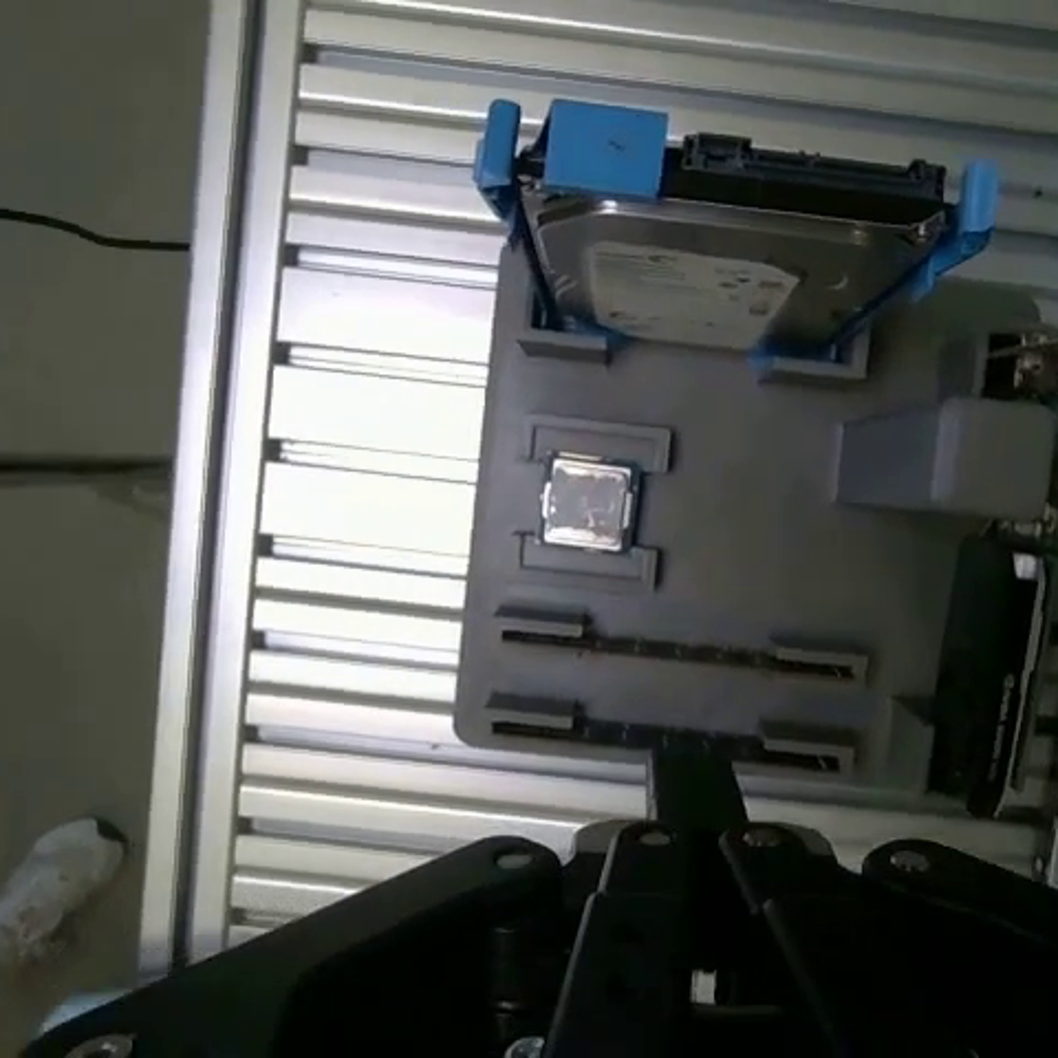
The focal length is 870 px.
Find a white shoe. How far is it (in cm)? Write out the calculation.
Pixel: (29, 900)
Endpoints: (7, 883), (60, 927)
Span in the image = √((60 − 7)² + (927 − 883)²) = 69 px
Physical span ≈ 8.8 cm
Distance from the camera = focal length × physical span / span in the image = 870 × 8.8 / 69 = 111.0 cm
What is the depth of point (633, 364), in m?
0.345
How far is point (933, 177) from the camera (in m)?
0.198
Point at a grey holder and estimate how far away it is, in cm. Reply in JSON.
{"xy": [757, 552], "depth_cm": 35.2}
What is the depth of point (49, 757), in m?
1.179
